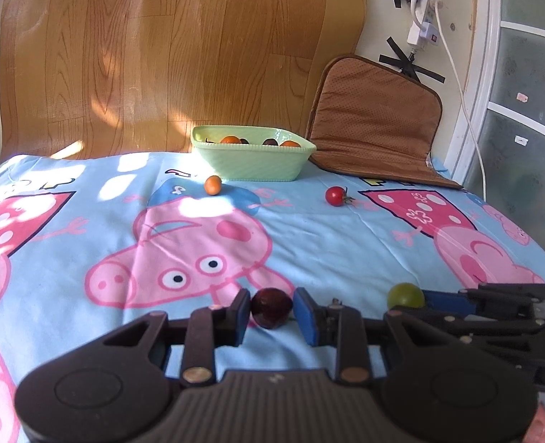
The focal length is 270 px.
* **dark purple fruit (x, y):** [271, 307]
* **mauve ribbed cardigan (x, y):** not found
